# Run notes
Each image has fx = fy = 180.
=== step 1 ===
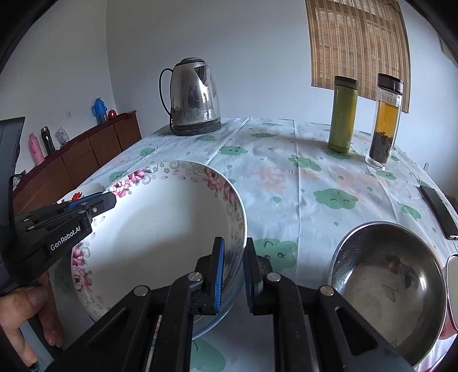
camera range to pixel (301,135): 0.448 m
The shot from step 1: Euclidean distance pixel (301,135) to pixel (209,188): 0.397 m
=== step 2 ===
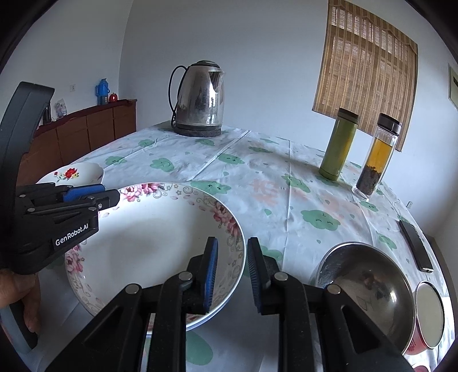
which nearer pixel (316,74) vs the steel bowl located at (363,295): the steel bowl located at (363,295)
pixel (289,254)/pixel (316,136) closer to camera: pixel (289,254)
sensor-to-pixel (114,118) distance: 1.634 m
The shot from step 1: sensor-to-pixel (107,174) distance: 0.350 m
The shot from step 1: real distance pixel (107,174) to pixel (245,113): 1.553 m
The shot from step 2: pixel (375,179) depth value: 0.316 m
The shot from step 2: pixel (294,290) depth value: 0.063 m
